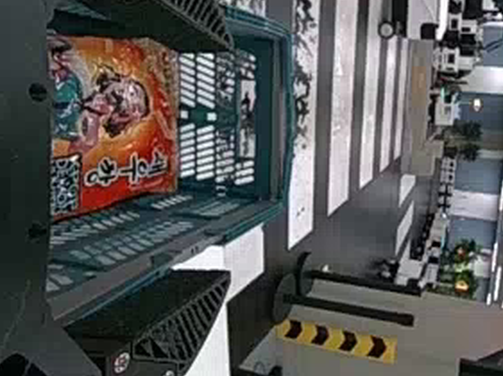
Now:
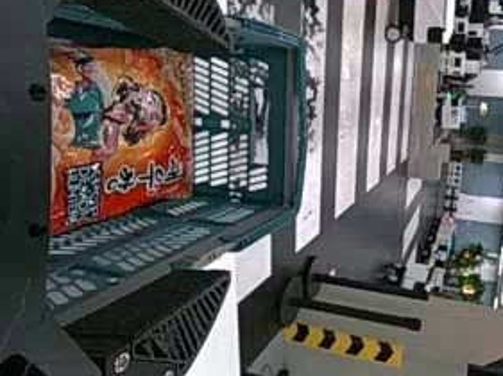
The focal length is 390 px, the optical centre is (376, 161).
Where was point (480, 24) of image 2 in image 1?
[474, 20]
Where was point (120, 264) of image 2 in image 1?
[100, 258]
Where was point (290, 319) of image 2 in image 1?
[283, 316]
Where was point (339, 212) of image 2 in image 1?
[332, 209]
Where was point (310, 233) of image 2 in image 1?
[303, 230]
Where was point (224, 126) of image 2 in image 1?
[210, 119]
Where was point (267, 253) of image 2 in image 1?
[260, 250]
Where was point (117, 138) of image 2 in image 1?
[97, 130]
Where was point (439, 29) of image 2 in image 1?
[432, 25]
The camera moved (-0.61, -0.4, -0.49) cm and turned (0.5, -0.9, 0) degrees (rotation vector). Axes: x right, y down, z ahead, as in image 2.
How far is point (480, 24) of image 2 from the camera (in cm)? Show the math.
Same point in image 1: (474, 20)
Lens distortion: small
Corrected for the turn = (474, 20) rotated by (-0.5, 0.9, 0) degrees = (480, 23)
Disparity in y = 23 - 24 = -1 px, too small to triangulate
Estimated depth ≈ 928.0 cm
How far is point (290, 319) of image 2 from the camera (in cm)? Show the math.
Same point in image 1: (283, 316)
Lens distortion: small
Corrected for the turn = (283, 316) rotated by (-0.5, 0.9, 0) degrees = (289, 319)
Disparity in x = 289 - 290 = -1 px, too small to triangulate
Estimated depth ≈ 255.2 cm
